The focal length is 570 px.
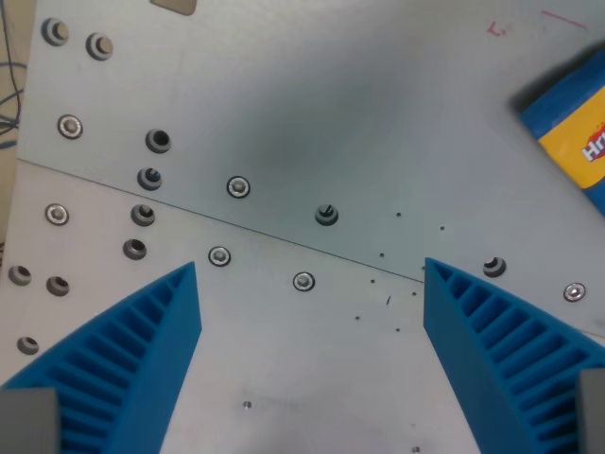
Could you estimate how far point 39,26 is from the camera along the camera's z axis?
1.259ft

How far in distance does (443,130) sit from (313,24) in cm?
11.8

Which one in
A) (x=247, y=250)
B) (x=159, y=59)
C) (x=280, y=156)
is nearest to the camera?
(x=159, y=59)

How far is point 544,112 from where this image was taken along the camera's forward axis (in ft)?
1.233

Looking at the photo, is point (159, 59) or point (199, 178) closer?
point (159, 59)

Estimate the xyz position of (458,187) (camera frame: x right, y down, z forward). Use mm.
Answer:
(115, -39, 428)

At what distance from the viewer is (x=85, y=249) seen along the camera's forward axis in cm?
44.7

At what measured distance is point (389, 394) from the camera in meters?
0.502

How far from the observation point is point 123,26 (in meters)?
0.384

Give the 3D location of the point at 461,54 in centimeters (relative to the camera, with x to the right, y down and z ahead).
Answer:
(10.7, -12.6, 39.1)

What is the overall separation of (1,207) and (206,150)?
6.69 inches

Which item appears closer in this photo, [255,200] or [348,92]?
[348,92]

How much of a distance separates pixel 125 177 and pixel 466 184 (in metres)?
0.252

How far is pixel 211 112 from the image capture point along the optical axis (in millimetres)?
405

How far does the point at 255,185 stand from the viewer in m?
0.427

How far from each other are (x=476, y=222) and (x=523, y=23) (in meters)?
0.142

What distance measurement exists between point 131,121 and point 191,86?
0.050m

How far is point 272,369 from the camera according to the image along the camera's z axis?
0.491m

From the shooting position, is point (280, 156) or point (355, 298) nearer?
point (280, 156)

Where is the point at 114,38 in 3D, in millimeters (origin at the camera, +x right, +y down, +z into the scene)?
(-126, -135, 387)

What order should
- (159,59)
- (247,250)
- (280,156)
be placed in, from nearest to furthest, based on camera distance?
(159,59) < (280,156) < (247,250)

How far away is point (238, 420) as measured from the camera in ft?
1.681

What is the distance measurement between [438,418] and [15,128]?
416mm
